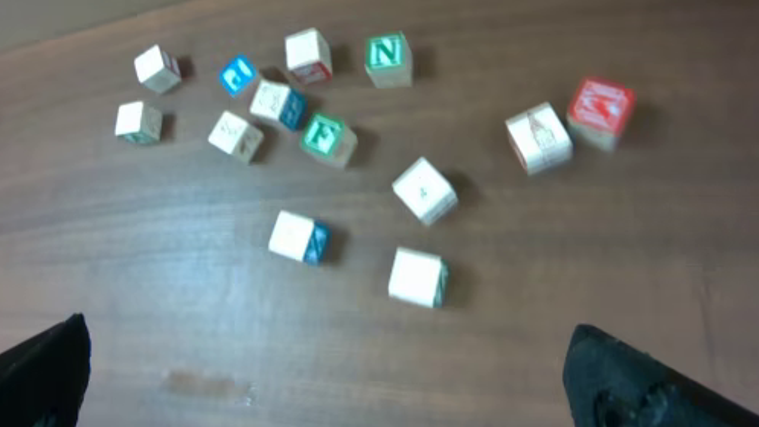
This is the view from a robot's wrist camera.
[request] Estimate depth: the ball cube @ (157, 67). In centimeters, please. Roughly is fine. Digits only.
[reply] 48
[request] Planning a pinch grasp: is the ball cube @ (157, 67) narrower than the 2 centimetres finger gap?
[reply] nope
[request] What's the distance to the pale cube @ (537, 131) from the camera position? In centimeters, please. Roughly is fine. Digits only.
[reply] 32
